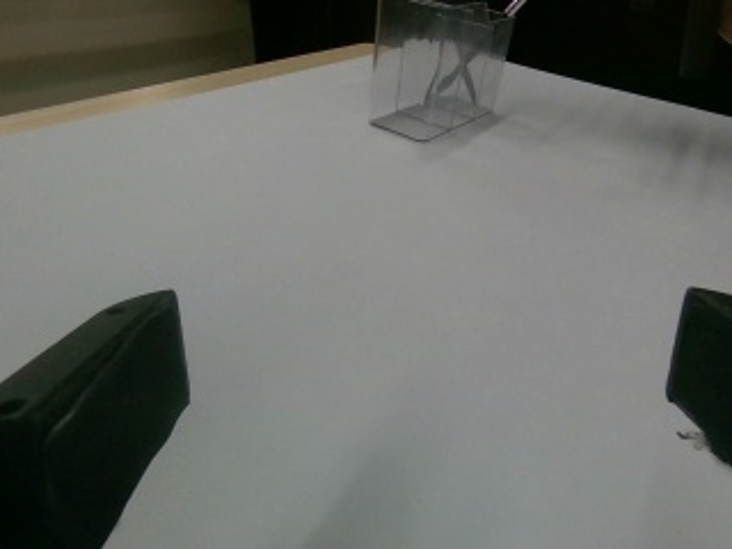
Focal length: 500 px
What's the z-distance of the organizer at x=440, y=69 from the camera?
About 36.9 centimetres from the camera.

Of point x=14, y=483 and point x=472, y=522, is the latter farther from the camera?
Yes

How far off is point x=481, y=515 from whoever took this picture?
Maybe 16.0 centimetres.

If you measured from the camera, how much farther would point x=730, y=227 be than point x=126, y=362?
I'd say 25.9 centimetres.

